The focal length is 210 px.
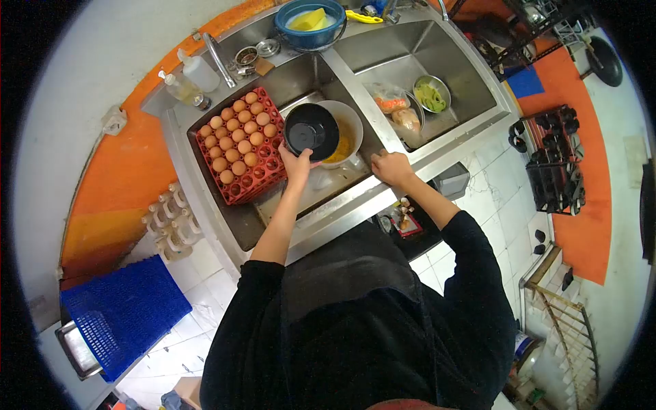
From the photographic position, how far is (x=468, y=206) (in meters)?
1.443

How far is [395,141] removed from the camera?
21.67 inches

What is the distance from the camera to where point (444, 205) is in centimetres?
41.1

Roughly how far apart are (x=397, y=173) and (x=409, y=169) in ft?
0.121

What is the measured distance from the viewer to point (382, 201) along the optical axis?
1.793 ft

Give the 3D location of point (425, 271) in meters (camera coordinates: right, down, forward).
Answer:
(0.671, 0.451, 1.426)

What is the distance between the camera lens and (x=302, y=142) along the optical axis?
0.520 metres

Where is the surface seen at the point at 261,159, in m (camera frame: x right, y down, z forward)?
(-0.221, -0.153, 0.585)

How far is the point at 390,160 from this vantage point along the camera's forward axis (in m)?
0.490

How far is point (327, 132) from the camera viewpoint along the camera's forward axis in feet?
1.703

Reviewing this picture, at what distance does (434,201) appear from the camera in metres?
0.423

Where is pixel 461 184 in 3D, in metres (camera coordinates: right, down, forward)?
(0.879, -0.188, 1.283)

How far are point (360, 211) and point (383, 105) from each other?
420 mm

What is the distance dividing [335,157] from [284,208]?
1.463ft

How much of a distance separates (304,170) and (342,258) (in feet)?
0.688

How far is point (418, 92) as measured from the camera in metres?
0.799
